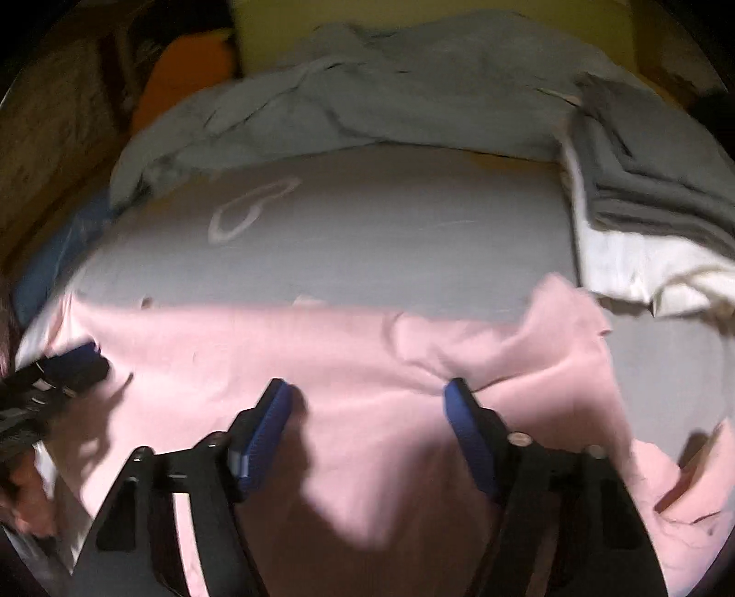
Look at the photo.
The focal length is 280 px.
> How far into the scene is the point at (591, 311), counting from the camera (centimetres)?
10.4
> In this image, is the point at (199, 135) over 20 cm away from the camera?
Yep.
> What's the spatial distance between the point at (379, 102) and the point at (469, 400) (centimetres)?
39.4
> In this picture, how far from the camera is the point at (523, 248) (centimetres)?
17.0
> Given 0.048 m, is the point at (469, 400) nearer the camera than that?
Nope.
